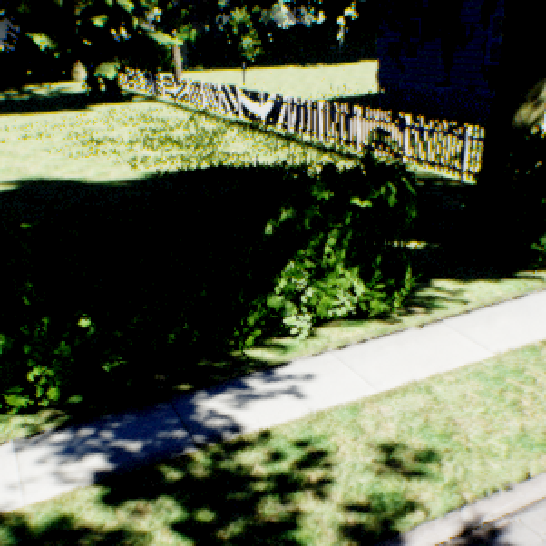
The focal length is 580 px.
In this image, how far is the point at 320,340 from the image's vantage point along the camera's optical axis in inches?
323

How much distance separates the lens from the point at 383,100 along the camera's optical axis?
30023mm

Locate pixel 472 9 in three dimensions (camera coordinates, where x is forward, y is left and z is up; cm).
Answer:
(2404, -737, 934)

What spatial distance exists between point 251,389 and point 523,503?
325 centimetres

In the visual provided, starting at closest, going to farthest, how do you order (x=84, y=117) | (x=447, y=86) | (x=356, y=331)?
(x=356, y=331), (x=447, y=86), (x=84, y=117)

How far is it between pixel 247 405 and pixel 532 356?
3.66 metres

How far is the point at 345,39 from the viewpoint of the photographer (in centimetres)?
7077

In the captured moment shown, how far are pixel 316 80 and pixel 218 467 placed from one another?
41.8 m

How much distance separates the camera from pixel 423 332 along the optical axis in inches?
316

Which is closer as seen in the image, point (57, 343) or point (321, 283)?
point (57, 343)

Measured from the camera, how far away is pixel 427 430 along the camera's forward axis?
595 cm

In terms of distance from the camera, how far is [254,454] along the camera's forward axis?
5715 mm

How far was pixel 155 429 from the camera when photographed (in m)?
6.23

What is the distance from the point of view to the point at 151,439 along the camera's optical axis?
6.04m

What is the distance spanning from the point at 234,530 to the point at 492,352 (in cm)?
431

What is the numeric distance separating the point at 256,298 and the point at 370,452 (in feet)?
9.30

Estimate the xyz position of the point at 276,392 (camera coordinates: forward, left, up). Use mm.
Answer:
(6803, -44, -1466)

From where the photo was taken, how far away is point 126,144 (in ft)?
80.6

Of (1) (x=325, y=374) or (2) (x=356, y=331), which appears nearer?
(1) (x=325, y=374)

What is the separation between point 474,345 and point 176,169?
45.2ft

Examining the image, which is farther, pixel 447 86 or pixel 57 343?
pixel 447 86

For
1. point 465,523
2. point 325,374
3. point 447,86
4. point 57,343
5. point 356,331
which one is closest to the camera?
point 465,523

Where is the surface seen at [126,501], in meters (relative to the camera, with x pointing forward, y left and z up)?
(5.14, 1.39, -2.17)
